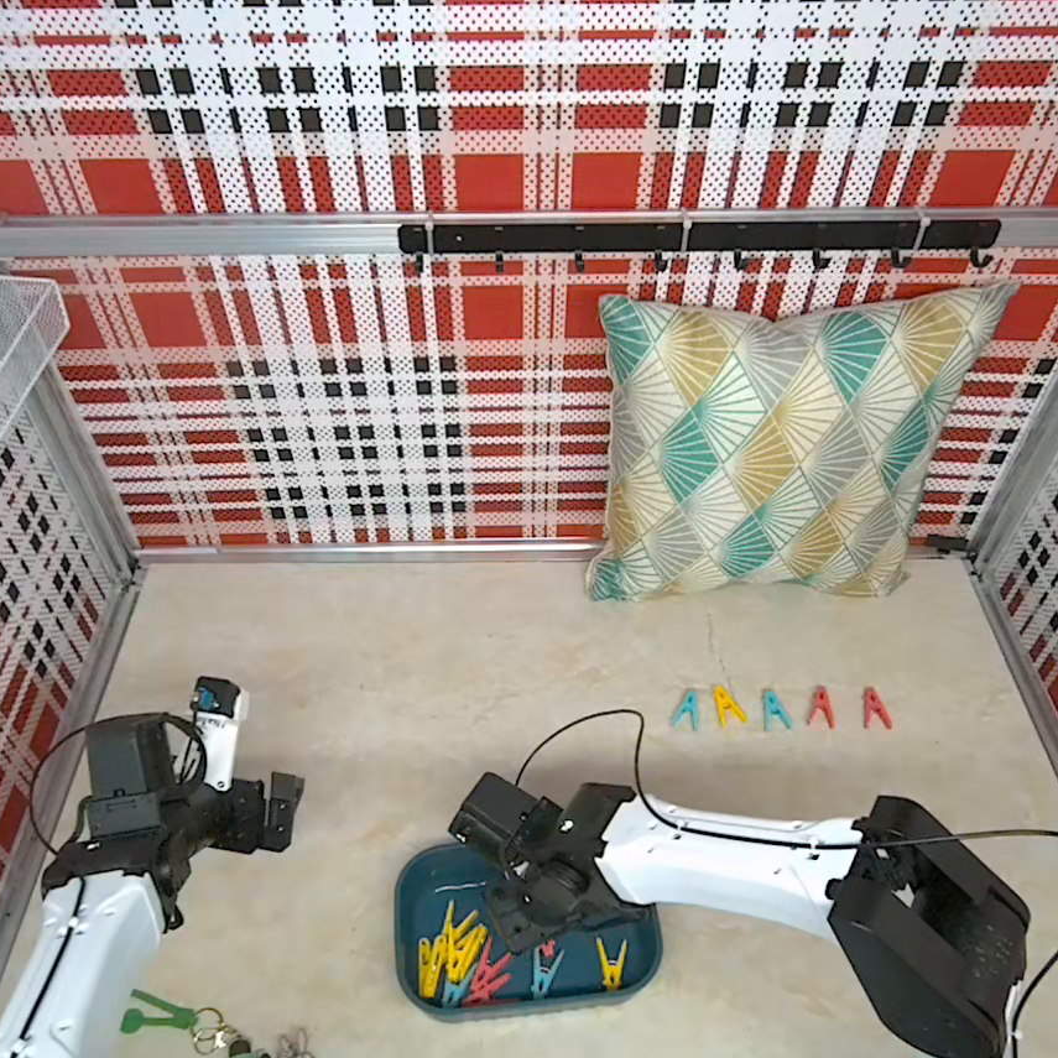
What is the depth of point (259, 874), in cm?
95.1
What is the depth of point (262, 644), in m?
1.154
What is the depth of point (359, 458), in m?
1.190
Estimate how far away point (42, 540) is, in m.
1.095
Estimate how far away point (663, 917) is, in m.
0.859
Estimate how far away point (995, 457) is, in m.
1.165
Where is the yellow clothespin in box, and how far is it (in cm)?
(449, 954), 86.6 cm
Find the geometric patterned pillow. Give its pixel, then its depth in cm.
(788, 451), 95.6 cm
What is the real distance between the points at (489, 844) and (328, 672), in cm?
46.5
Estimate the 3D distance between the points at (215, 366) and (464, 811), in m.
0.656
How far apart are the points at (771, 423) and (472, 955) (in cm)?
61.5
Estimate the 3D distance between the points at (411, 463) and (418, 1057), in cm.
71.4
